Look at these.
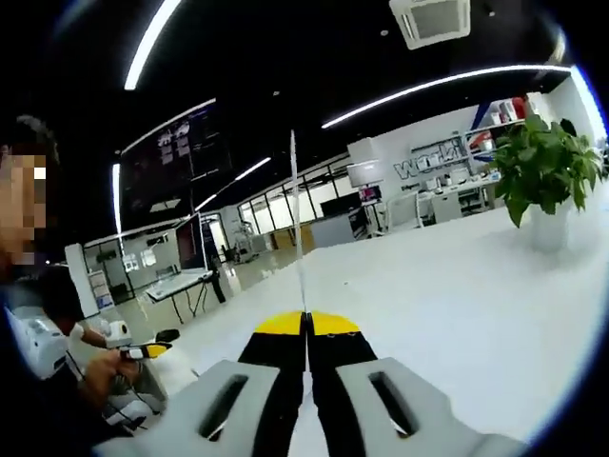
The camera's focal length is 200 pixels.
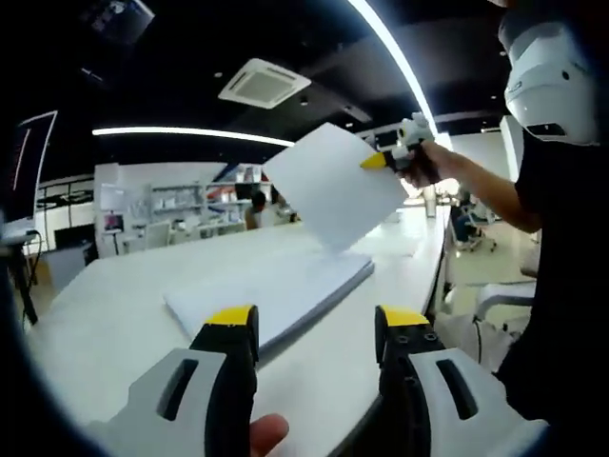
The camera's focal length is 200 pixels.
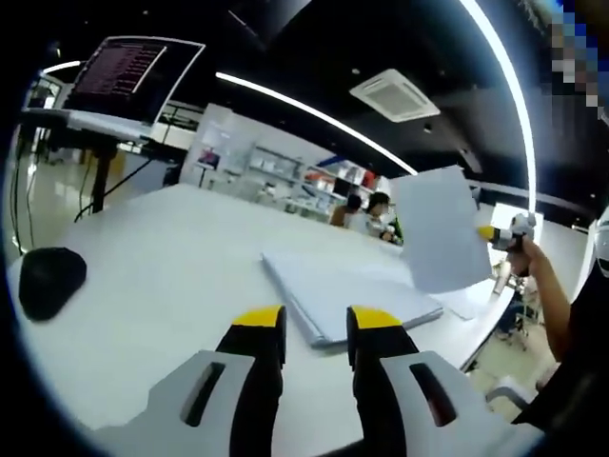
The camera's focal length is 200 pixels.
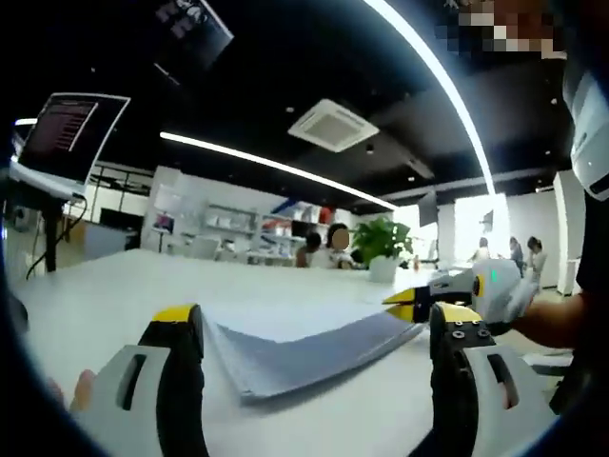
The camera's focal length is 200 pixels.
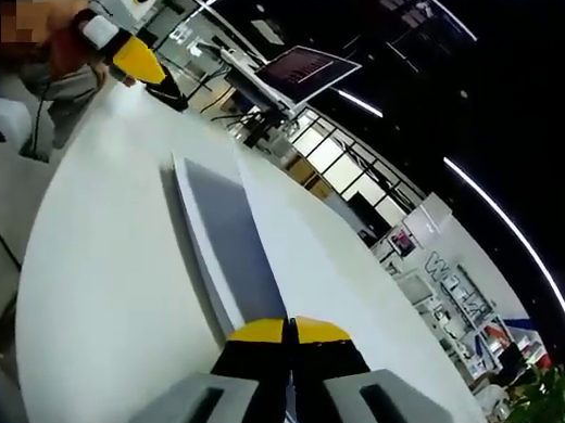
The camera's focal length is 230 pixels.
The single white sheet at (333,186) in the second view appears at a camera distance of 38.7 cm.
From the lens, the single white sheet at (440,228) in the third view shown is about 40.7 cm away.
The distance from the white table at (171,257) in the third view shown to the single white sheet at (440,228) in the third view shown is 52.4 cm.
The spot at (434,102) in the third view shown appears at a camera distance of 206.7 cm.
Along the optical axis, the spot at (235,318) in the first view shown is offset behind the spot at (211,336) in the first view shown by 10.6 cm.
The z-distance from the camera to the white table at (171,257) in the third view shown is 22.0 cm.
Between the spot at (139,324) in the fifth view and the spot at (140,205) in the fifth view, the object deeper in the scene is the spot at (140,205) in the fifth view.
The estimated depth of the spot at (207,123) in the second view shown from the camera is 309.5 cm.
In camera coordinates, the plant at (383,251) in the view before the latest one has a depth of 89.9 cm.
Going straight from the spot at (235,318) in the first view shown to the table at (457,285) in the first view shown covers 65.1 cm.
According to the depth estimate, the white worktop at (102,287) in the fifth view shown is 7.5 cm from the camera.
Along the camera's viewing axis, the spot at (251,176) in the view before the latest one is 499.4 cm out.
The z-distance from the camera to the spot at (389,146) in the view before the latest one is 319.5 cm.
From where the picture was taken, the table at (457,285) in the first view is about 35.0 cm away.
